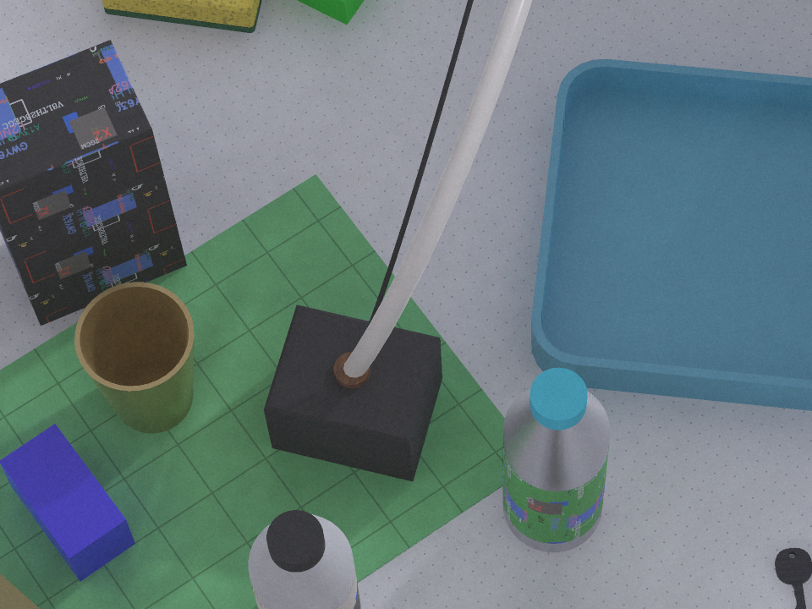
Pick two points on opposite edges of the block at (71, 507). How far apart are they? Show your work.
Actual size ≈ 8.3 cm
Endpoints: (25, 443), (110, 560)
Size in pixels = √((110 − 25)² + (560 − 443)²) = 145 px
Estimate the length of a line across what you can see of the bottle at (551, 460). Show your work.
Actual size ≈ 5.6 cm
Endpoints: (503, 460), (606, 460)
Size in pixels = 606 − 503 = 103 px
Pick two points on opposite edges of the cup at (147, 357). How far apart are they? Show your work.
Actual size ≈ 6.5 cm
Endpoints: (78, 357), (193, 357)
Size in pixels = 193 − 78 = 115 px
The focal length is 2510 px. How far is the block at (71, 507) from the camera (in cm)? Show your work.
Distance = focal length × actual size ÷ size in pixels = 2510 × 8.3 ÷ 145 = 143.7 cm
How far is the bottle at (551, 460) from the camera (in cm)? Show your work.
Distance = focal length × actual size ÷ size in pixels = 2510 × 5.6 ÷ 103 = 136.5 cm
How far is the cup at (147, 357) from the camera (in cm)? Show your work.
Distance = focal length × actual size ÷ size in pixels = 2510 × 6.5 ÷ 115 = 141.9 cm
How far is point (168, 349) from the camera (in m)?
1.483
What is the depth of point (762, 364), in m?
1.489
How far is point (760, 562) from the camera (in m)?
1.440
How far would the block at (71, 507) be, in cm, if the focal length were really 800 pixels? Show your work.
Distance = focal length × actual size ÷ size in pixels = 800 × 8.3 ÷ 145 = 45.8 cm
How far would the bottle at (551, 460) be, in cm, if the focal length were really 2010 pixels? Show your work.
Distance = focal length × actual size ÷ size in pixels = 2010 × 5.6 ÷ 103 = 109.3 cm
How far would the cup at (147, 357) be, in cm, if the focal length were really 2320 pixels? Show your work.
Distance = focal length × actual size ÷ size in pixels = 2320 × 6.5 ÷ 115 = 131.1 cm
